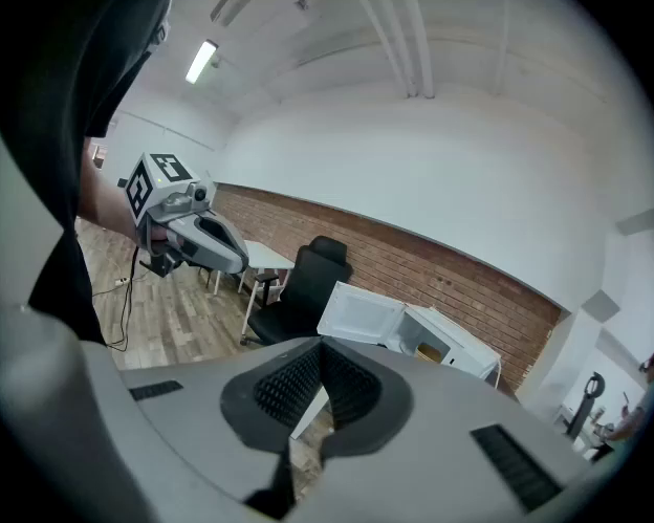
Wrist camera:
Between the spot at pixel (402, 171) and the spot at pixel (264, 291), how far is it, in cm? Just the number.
139

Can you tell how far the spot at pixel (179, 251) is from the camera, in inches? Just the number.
6

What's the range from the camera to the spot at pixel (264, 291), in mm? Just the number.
1149

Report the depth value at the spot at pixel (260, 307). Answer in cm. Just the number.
176

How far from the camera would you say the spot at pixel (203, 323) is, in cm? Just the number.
118

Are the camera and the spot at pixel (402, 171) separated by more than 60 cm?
Yes

